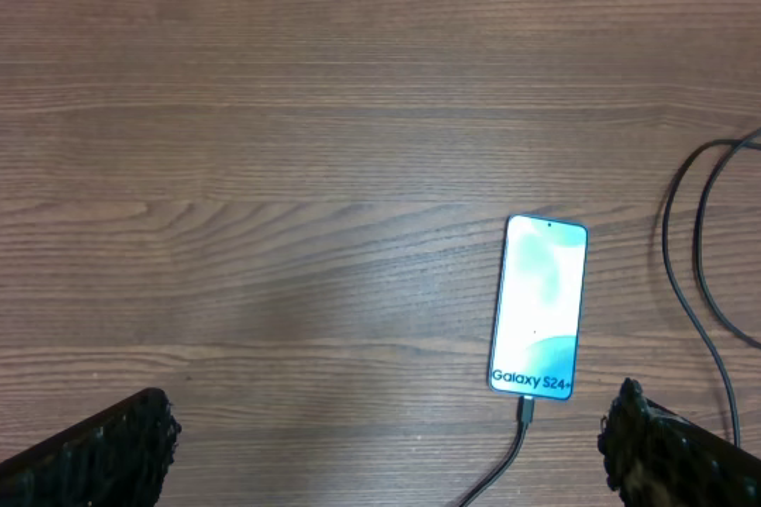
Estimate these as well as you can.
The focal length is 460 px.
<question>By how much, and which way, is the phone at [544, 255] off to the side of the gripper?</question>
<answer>Right: 0.133 m.</answer>
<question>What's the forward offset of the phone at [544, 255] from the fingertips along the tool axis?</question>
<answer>0.300 m.</answer>
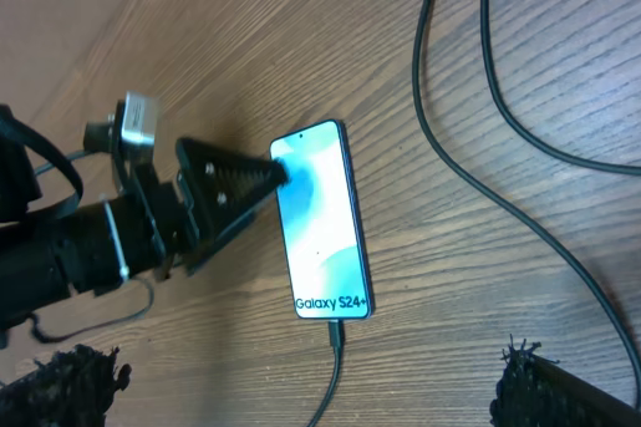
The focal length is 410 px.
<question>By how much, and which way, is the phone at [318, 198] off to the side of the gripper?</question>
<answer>Right: 0.005 m.</answer>
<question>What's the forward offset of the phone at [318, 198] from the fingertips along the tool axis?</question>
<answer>0.237 m.</answer>
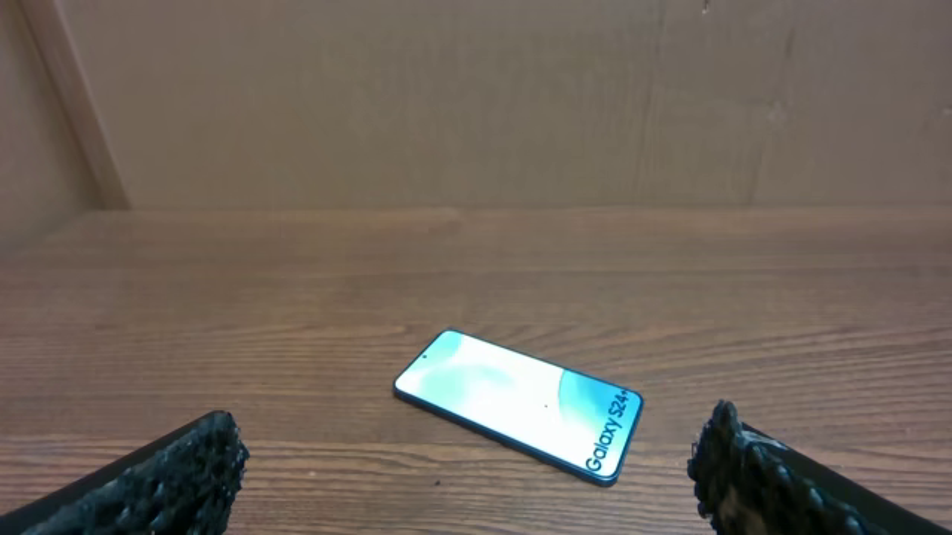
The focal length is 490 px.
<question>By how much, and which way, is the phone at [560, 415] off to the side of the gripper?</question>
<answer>Right: 0.053 m.</answer>
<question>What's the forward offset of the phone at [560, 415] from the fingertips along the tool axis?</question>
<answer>0.163 m.</answer>
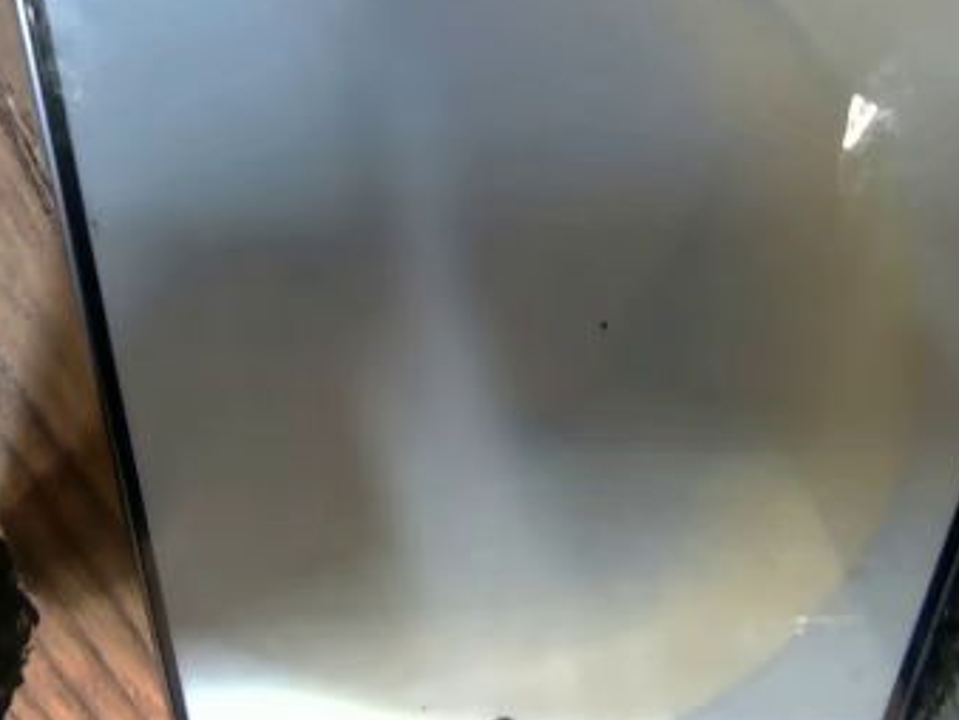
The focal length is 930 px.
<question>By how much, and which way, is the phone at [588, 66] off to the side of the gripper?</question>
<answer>Right: 0.010 m.</answer>
